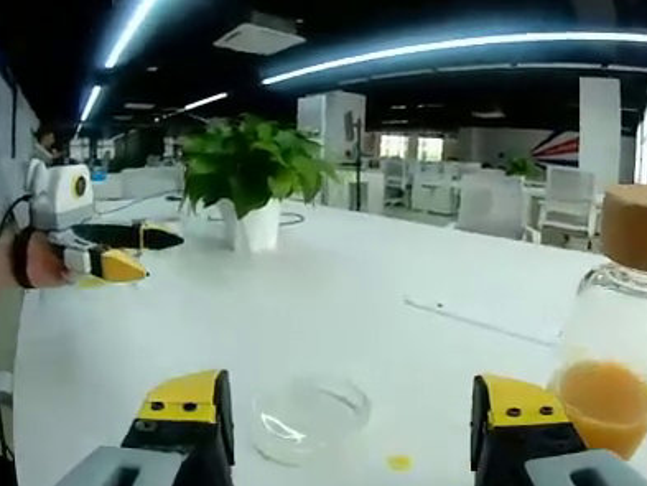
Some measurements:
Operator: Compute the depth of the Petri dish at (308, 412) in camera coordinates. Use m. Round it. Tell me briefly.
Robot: About 0.3 meters from the camera.
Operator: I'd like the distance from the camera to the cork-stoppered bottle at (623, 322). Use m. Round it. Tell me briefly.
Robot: 0.1 meters.
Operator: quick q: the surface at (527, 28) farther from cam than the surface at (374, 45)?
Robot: nope
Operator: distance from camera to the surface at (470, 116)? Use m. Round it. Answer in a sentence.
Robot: The camera is 4.7 meters from the surface at (470, 116).
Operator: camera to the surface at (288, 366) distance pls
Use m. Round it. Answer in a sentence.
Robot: It's about 0.4 meters away.
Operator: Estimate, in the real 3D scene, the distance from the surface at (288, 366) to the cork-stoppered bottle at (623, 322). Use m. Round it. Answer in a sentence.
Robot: I'd say 0.3 meters.
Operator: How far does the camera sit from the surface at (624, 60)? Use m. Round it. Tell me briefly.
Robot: 2.8 meters, roughly.
